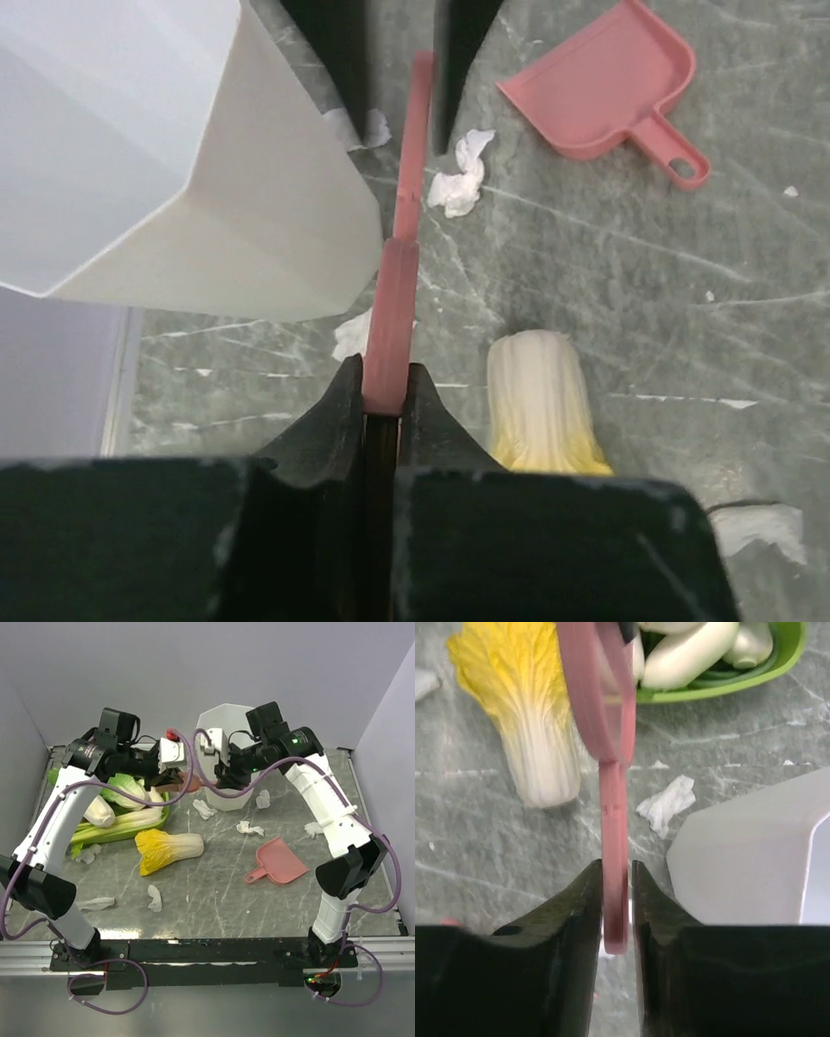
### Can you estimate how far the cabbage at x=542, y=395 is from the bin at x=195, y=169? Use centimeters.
Straight line: 26.6 centimetres.

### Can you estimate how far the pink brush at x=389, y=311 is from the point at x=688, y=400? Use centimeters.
Straight line: 36.8 centimetres.

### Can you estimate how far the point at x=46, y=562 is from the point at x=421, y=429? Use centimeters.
Straight line: 6.9 centimetres.

